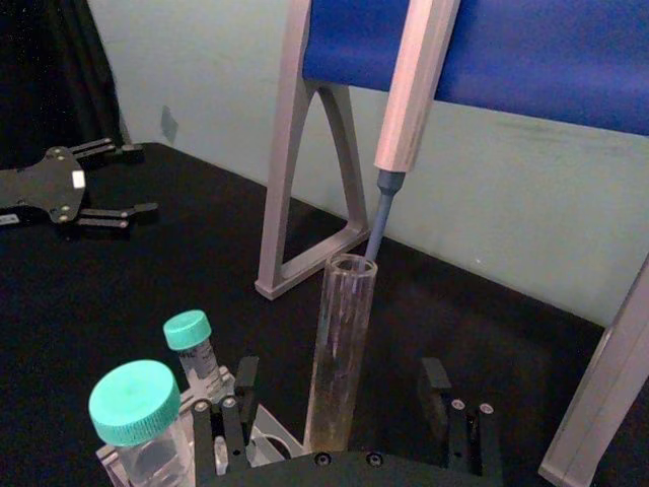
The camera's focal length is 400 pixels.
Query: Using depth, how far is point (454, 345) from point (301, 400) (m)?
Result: 0.142 m
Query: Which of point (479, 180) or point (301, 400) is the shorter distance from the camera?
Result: Point (301, 400)
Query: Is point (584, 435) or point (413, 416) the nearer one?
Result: Point (584, 435)
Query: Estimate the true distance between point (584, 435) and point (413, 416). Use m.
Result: 0.107 m
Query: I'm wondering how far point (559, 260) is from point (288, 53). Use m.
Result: 0.305 m
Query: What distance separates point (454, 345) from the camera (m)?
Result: 0.348 m
